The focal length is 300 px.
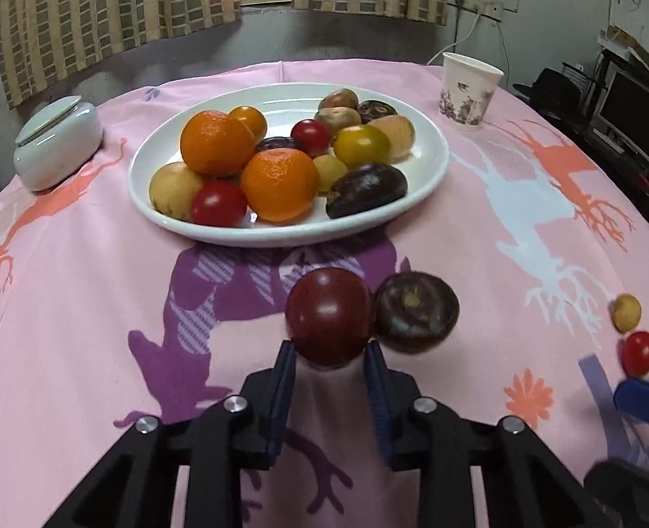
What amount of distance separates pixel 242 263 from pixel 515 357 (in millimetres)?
161

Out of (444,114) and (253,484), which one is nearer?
(253,484)

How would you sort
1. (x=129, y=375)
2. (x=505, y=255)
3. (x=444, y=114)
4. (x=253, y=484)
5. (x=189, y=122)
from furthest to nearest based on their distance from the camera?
(x=444, y=114) > (x=505, y=255) > (x=189, y=122) > (x=129, y=375) > (x=253, y=484)

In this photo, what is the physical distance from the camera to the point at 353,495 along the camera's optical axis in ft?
0.302

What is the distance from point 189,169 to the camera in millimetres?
159

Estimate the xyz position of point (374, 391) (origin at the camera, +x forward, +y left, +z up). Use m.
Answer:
(0.092, -0.017, -0.042)

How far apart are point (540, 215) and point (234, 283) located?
0.786ft

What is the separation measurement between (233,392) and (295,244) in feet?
0.264

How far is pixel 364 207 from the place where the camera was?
0.150 meters

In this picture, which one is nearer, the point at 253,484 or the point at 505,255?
the point at 253,484

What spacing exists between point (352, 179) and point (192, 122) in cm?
9.7

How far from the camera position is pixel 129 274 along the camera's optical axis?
15.7cm

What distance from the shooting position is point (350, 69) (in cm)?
41.1

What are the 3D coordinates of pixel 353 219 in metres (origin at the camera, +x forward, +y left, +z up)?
(0.142, -0.014, 0.022)

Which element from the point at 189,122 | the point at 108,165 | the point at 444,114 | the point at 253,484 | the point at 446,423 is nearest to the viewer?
the point at 446,423

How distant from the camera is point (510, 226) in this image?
192 millimetres

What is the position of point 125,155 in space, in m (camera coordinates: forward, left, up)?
(0.253, 0.215, 0.119)

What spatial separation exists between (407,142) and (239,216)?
0.458 feet

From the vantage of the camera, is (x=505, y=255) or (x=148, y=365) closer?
(x=148, y=365)

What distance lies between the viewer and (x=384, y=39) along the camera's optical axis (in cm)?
77.3

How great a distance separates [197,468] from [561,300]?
21.2 cm

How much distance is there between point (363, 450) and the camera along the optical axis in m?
0.105

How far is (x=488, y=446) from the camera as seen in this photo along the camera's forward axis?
0.204 ft
